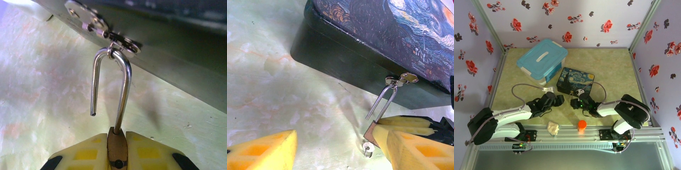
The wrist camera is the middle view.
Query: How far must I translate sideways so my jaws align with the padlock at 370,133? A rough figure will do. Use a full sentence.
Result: In the left-right direction, the padlock at 370,133 is displaced from the claw by 0.04m right.
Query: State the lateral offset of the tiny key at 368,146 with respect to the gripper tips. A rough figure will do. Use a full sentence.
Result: The off-center distance of the tiny key at 368,146 from the gripper centerline is 0.04m right.
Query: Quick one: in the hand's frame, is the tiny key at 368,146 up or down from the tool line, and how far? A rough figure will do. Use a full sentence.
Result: Looking through the wrist camera, the vertical separation between the gripper's forward line and the tiny key at 368,146 is 0.10m down.
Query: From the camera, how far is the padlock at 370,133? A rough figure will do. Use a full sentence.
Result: The depth of the padlock at 370,133 is 0.18m.
